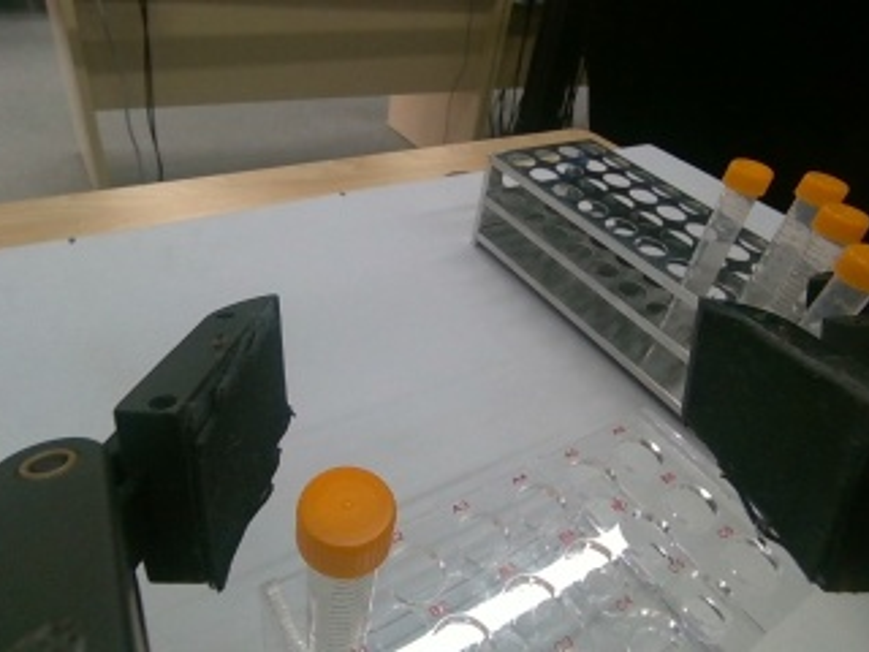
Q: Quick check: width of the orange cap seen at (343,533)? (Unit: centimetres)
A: About 1.9 centimetres.
